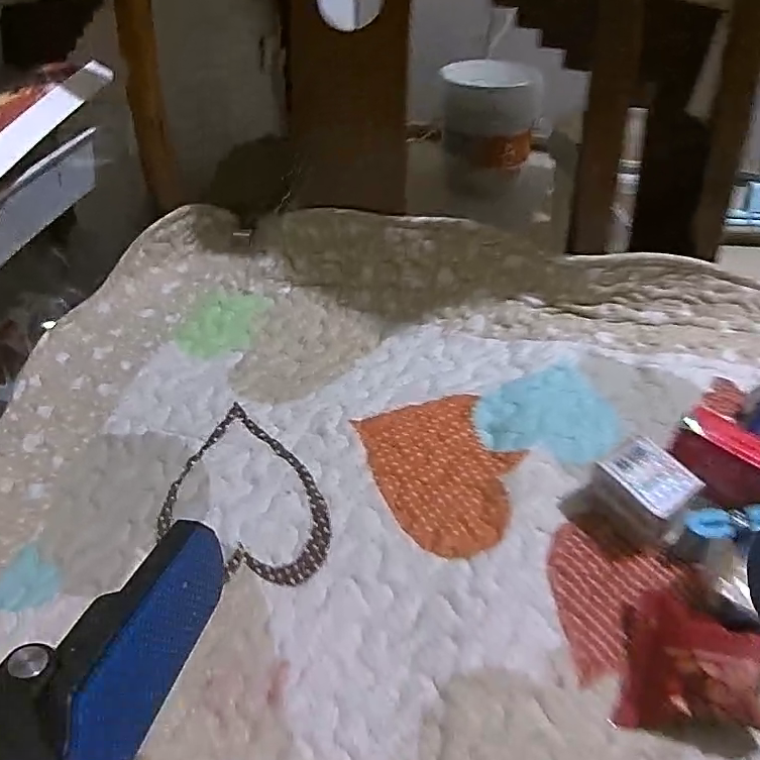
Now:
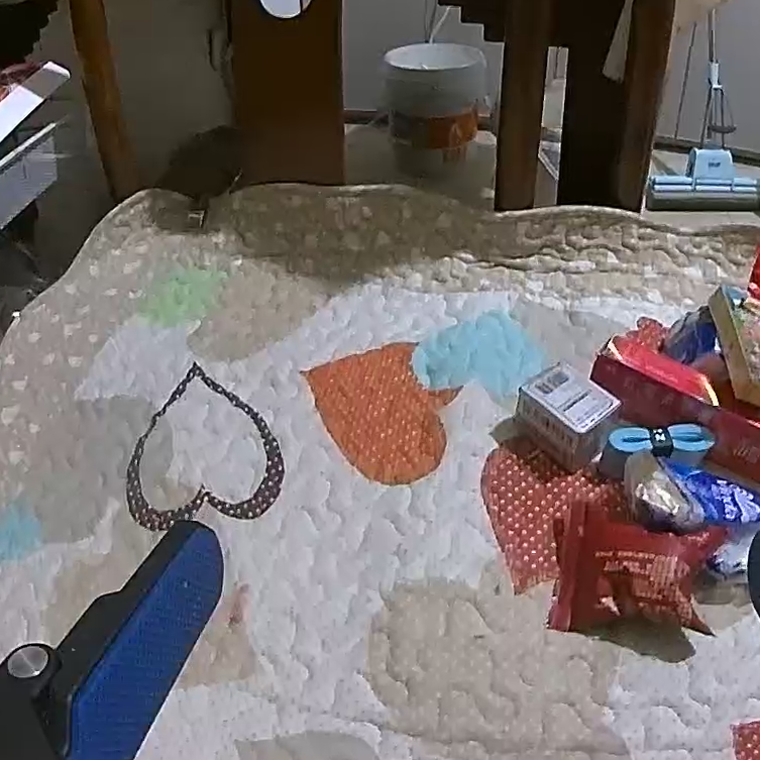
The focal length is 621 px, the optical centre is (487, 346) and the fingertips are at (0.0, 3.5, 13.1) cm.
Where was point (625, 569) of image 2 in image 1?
[700, 671]
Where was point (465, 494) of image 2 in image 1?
[529, 573]
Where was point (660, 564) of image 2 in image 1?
[738, 668]
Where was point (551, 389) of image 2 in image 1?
[630, 465]
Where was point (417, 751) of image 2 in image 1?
out of view
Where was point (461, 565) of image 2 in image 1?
[523, 654]
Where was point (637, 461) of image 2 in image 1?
[717, 550]
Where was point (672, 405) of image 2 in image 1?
[753, 484]
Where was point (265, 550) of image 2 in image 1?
[309, 623]
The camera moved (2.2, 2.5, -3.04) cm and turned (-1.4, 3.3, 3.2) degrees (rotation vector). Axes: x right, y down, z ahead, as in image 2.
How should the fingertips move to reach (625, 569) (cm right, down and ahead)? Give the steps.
In image 1: (700, 671)
Lens distortion: too large to triangulate
Estimated depth ≈ 26.0 cm
Right of the camera ≈ 6.2 cm
Down from the camera ≈ 10.0 cm
From the fingertips = (right, down, depth) - fingertips = (6.2, 10.0, 26.0) - (0.0, 3.5, 13.1) = (6.2, 6.5, 12.9) cm
Between the fingers? no
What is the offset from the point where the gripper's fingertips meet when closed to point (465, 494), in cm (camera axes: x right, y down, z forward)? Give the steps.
In image 1: (529, 573)
Lens distortion: too large to triangulate
Estimated depth ≈ 32.7 cm
Right of the camera = (x - centre x) * depth / focal length = (465 - 487) * 32.7 / 621 = -1.2 cm
Down from the camera = (y - centre y) * depth / focal length = (494 - 346) * 32.7 / 621 = 7.8 cm
From the fingertips = (right, down, depth) - fingertips = (-1.2, 7.8, 32.7) - (0.0, 3.5, 13.1) = (-1.2, 4.3, 19.6) cm
Between the fingers? no
